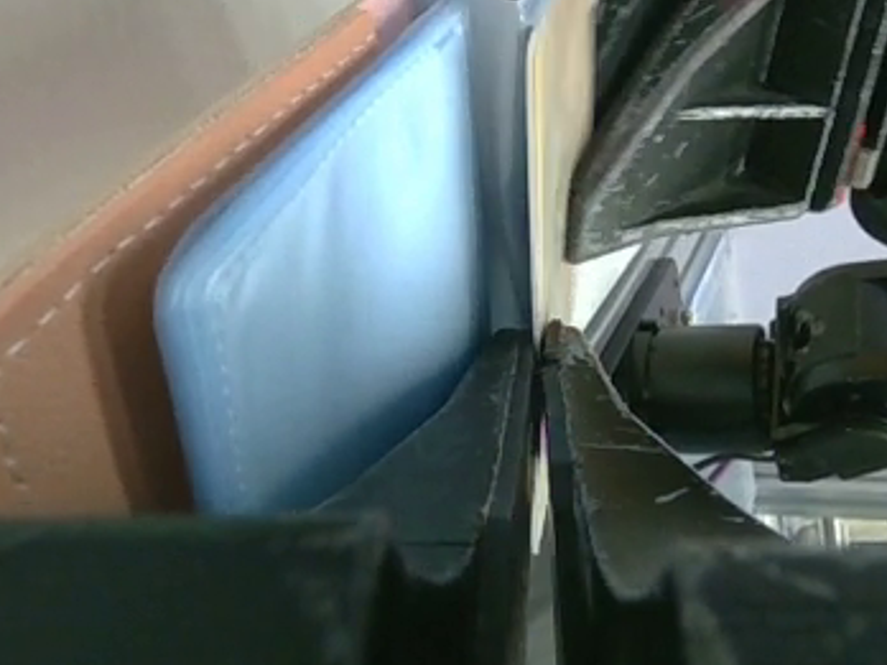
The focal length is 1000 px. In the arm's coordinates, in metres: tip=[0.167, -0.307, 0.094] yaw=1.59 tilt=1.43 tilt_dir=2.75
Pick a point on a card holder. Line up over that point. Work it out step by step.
Card holder: pixel (42, 411)
Going straight down, the gripper lands at: (102, 370)
Offset right in the picture ≈ -0.087 m
Offset up in the picture ≈ -0.016 m
Picture right, in the arm's axes = (cos(yaw), sin(yaw)) = (cos(1.59), sin(1.59)) = (-0.019, 1.000)
Picture up, in the arm's axes = (-sin(yaw), cos(yaw)) = (-1.000, -0.019)
Move = offset right × picture right + offset up × picture up = -0.087 × (-0.019, 1.000) + (-0.016) × (-1.000, -0.019) = (0.018, -0.087) m
Goal = tip + move = (0.167, -0.307) + (0.018, -0.087) = (0.185, -0.394) m
Distance to move = √(0.018² + (-0.087)²) = 0.089 m
Already lined up (within 0.02 m)? 0.089 ≥ 0.02, so no
